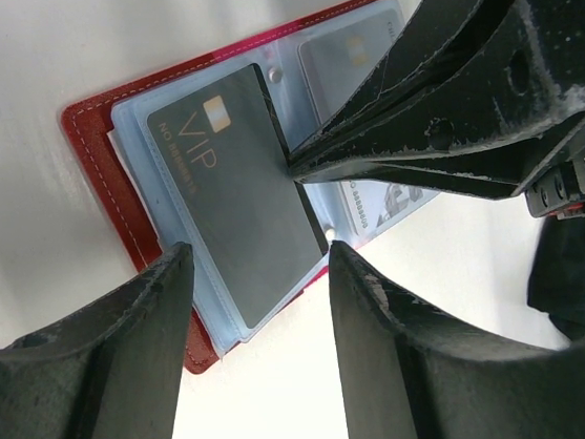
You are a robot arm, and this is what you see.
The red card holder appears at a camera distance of 5.6 inches.
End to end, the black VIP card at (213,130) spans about 3.3 inches.
